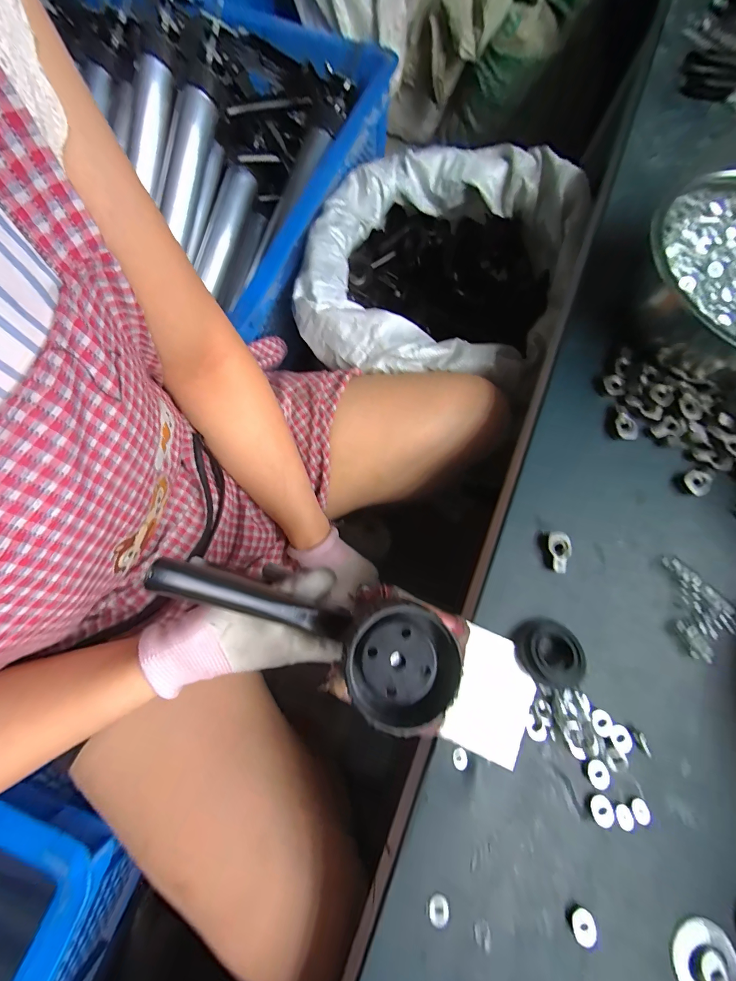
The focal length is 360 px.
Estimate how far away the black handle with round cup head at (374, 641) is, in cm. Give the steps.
Edge pixels: (158, 559), (432, 727)
Real size ≈ 19.3 cm
Size in pixels = sqrt((432 - 158)^2 + (727 - 559)^2) = 321 px
Distance from the camera = focal length * real size / size in pixels = 360 * 19.3 / 321 = 21.6 cm
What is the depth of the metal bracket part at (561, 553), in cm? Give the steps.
Edge pixels: (559, 532), (559, 574)
Real size ≈ 3.2 cm
Size in pixels = 574 - 532 = 42 px
Distance from the camera = focal length * real size / size in pixels = 360 * 3.2 / 42 = 27.4 cm
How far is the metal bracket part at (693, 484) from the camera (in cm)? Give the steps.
Edge pixels: (679, 477), (711, 487)
Real size ≈ 2.7 cm
Size in pixels = sqrt((711 - 679)^2 + (487 - 477)^2) = 34 px
Distance from the camera = focal length * real size / size in pixels = 360 * 2.7 / 34 = 28.6 cm
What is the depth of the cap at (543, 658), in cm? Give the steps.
Edge pixels: (515, 655), (585, 655)
Real size ≈ 4.9 cm
Size in pixels = 585 - 515 = 70 px
Distance from the camera = focal length * real size / size in pixels = 360 * 4.9 / 70 = 25.2 cm
